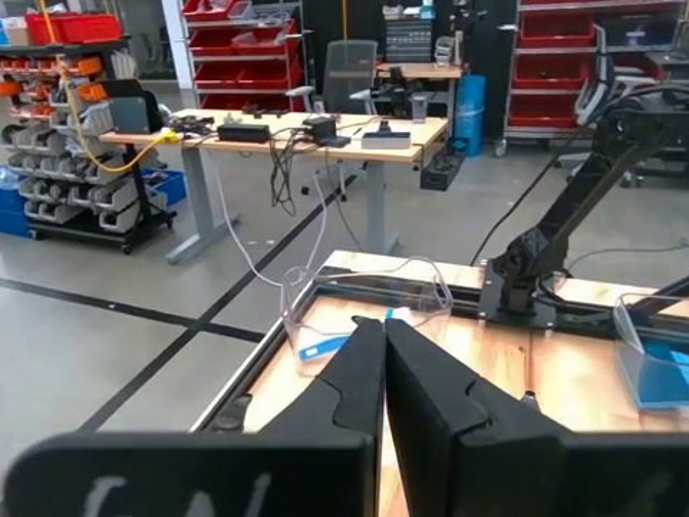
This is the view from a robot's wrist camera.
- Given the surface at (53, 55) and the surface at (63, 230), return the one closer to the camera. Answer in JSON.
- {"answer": "surface at (53, 55)"}
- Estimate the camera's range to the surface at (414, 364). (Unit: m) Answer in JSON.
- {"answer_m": 0.08}
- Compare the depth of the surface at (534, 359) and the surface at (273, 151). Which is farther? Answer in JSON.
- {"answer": "surface at (273, 151)"}
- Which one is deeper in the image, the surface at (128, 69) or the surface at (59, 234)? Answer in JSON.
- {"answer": "surface at (59, 234)"}
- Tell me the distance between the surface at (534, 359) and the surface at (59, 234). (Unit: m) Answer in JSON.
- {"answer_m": 3.40}
